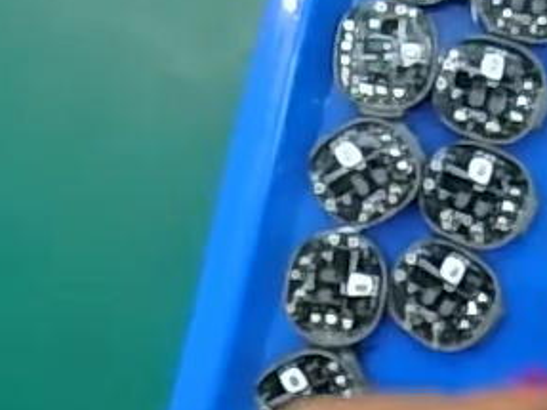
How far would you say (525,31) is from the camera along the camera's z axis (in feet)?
0.882

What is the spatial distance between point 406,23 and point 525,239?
61 mm

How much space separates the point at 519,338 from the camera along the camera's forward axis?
10.82 inches

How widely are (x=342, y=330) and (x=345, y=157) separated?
44 millimetres

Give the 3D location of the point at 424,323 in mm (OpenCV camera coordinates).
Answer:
(38, 30, 278)

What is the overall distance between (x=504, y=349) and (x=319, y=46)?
8.8cm

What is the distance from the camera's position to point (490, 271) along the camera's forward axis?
0.901 feet

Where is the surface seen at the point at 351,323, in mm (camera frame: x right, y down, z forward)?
(20, 30, 281)

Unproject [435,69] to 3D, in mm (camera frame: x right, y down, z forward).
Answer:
(40, -33, 272)

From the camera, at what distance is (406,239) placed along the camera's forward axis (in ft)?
0.911

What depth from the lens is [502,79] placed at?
0.271 metres

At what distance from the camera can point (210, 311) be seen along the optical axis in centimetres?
27.2

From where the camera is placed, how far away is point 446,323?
10.91 inches

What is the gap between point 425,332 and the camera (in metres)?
0.278

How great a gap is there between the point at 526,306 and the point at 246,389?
2.85 inches

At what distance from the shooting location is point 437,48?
272mm

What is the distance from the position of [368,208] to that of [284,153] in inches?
1.02

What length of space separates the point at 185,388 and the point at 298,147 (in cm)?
6.4
